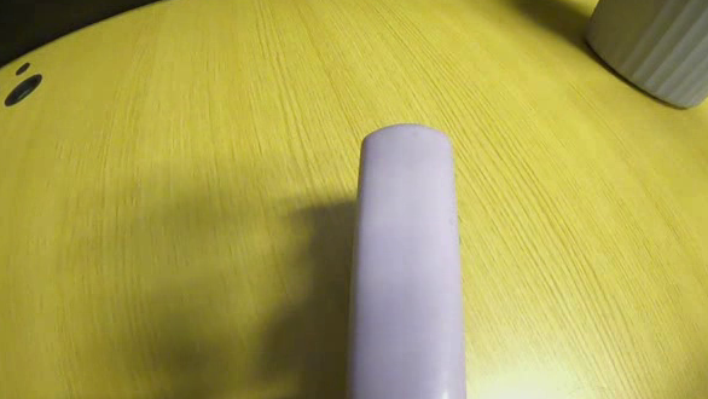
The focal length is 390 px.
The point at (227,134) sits 21.0 centimeters from the camera.
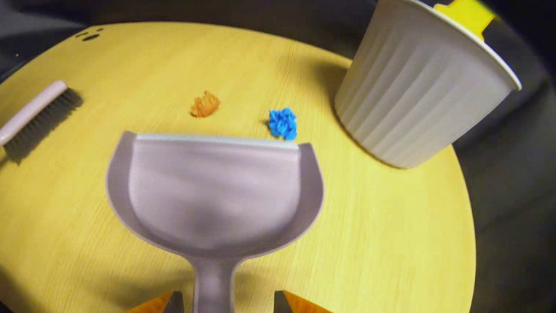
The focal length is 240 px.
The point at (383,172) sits 32.3 centimeters from the camera.
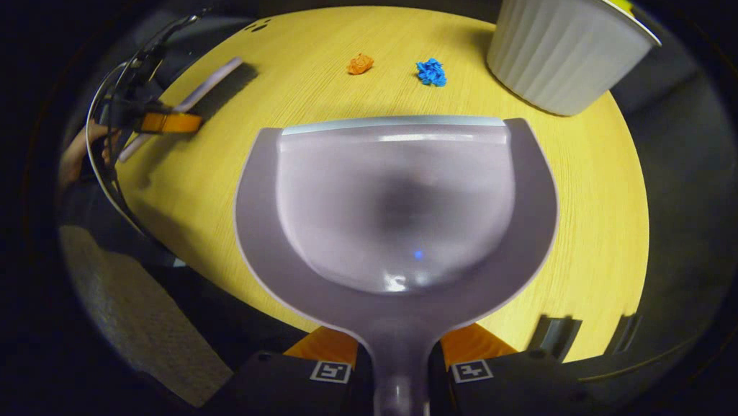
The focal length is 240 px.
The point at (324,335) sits 10.2 centimeters from the camera.
